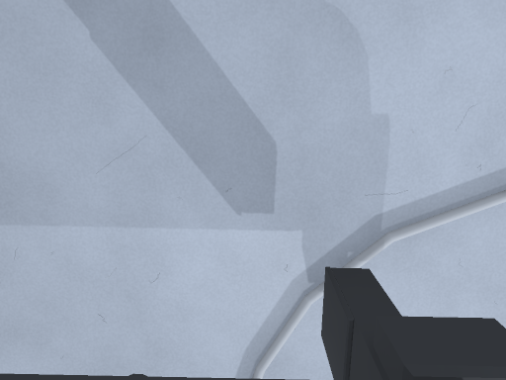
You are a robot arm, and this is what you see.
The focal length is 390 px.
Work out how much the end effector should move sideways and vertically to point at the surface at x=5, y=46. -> 0.03 meters left / 0.06 meters up.
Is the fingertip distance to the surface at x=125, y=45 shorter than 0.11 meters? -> Yes.
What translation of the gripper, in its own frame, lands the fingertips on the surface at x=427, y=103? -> 0.08 meters right / 0.05 meters up / 0.01 meters forward.
